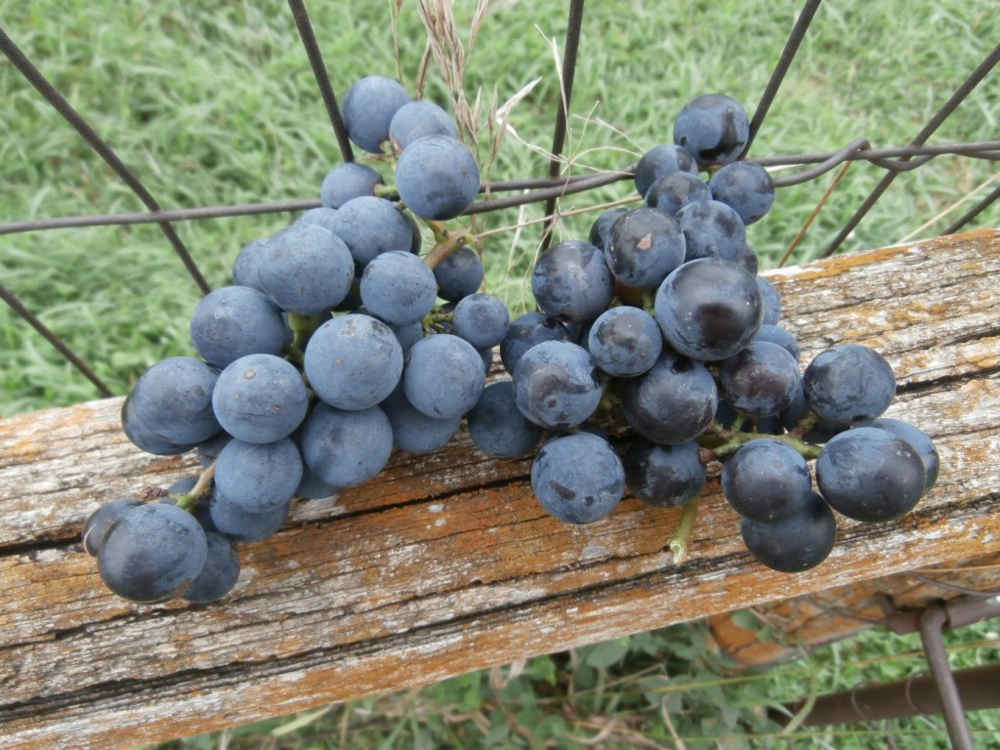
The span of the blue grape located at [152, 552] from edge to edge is 1.5 cm.
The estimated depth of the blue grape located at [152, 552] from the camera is 14.1 cm.
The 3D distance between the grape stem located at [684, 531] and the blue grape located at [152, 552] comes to 7.8 cm.
